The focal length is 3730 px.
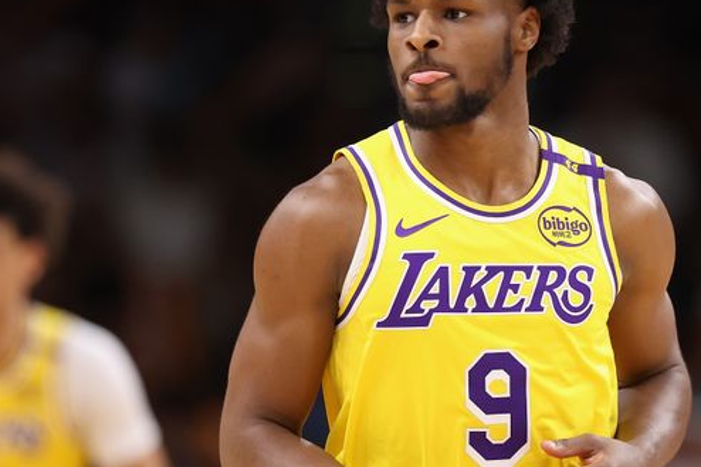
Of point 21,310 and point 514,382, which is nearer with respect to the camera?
point 514,382

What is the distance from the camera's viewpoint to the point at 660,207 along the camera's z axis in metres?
8.89

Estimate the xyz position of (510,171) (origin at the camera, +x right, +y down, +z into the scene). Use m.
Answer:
(0.37, -0.14, 8.63)

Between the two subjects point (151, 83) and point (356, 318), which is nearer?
point (356, 318)

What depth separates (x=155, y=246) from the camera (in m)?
21.1

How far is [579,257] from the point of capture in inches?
332

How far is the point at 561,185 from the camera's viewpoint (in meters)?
8.69

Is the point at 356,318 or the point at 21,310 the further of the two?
the point at 21,310

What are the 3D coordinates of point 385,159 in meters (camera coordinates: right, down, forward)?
(0.08, -0.17, 8.48)

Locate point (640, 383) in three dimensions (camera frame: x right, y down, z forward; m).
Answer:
(0.70, 0.37, 9.05)

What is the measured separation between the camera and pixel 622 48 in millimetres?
22398

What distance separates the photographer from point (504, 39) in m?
8.32

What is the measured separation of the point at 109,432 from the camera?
46.3 feet

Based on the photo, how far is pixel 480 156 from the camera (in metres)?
8.55

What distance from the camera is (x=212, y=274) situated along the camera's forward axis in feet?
69.8

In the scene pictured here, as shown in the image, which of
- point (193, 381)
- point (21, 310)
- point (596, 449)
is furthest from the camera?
point (193, 381)

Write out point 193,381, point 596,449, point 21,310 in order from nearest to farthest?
1. point 596,449
2. point 21,310
3. point 193,381

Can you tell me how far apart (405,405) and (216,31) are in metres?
13.8

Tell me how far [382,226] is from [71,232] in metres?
12.7

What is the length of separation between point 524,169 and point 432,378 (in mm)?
774

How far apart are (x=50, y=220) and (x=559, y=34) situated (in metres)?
6.23

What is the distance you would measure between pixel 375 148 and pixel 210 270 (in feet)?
41.7

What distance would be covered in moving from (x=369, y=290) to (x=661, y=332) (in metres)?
1.16
